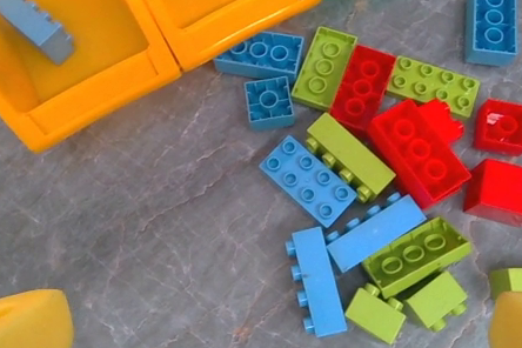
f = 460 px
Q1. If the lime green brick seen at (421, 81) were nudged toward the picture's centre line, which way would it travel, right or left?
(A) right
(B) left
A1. B

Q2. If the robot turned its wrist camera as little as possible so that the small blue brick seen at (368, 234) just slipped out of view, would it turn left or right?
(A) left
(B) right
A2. A

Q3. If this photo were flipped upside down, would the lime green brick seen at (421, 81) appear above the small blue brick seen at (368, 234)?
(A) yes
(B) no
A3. B

